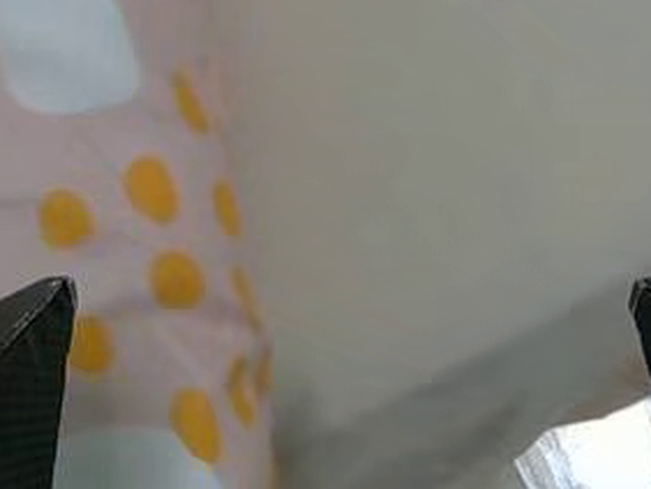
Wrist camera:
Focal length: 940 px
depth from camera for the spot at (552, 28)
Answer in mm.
Approximately 280 mm.
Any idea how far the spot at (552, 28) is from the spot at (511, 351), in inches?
4 in
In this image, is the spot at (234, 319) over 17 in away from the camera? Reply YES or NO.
NO.
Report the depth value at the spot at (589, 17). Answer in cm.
Roughly 28 cm.
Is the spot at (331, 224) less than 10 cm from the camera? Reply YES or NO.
NO.
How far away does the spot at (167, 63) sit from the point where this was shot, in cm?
24 cm.
